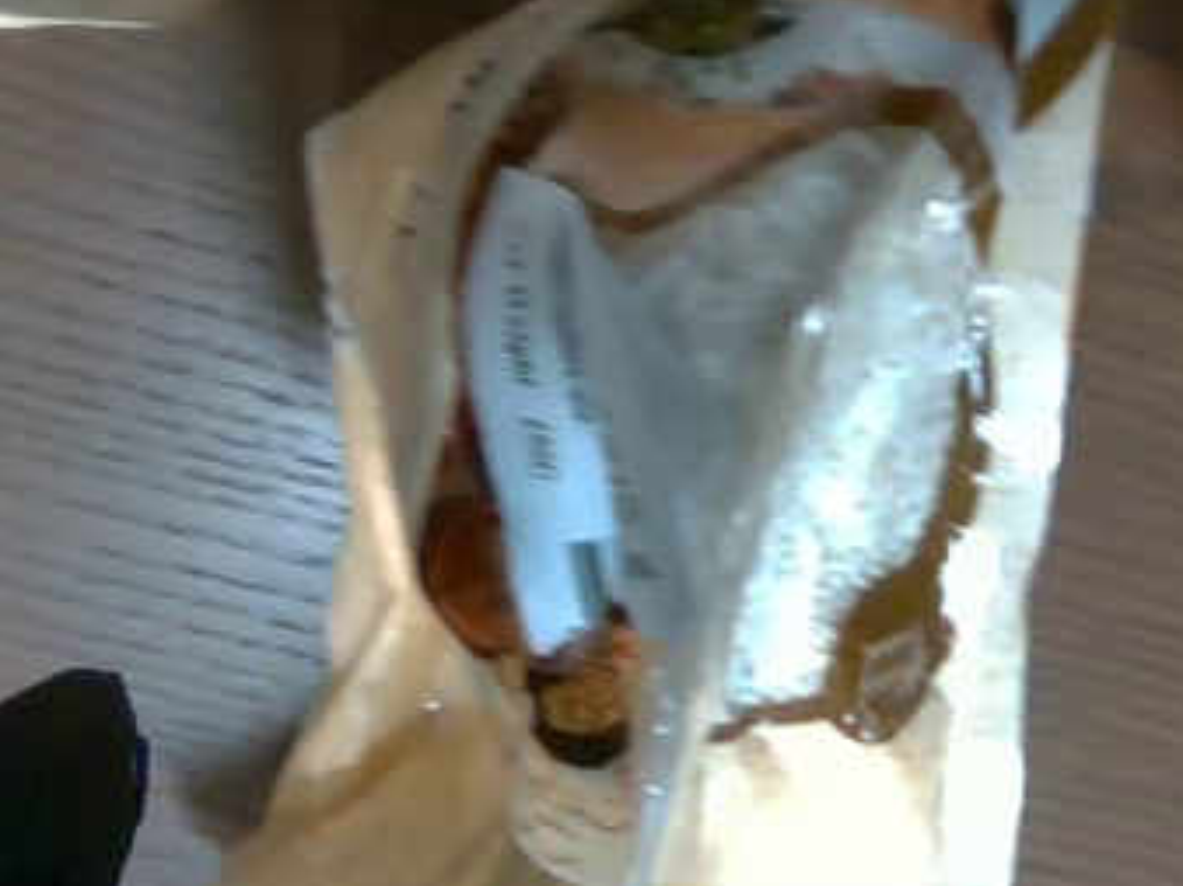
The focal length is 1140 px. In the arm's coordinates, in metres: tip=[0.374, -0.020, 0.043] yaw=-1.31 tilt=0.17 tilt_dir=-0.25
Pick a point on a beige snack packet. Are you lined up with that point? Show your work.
Beige snack packet: pixel (705, 208)
Going straight down, the gripper lands at: (662, 716)
Gap right in the image ≈ 0.004 m
Gap up in the image ≈ 0.045 m
Image right, in the arm's axes = (cos(yaw), sin(yaw)) = (cos(-1.31), sin(-1.31)) = (0.258, -0.966)
Image up, in the arm's axes = (-sin(yaw), cos(yaw)) = (0.966, 0.258)
Move = gap right × image right + gap up × image up = 0.004 × (0.258, -0.966) + 0.045 × (0.966, 0.258) = (0.045, 0.008) m
Target = tip + move = (0.374, -0.020) + (0.045, 0.008) = (0.419, -0.012) m
Distance to move = √(0.045² + 0.008²) = 0.046 m
Lined up (within 0.02 m)? 0.046 ≥ 0.02, so no
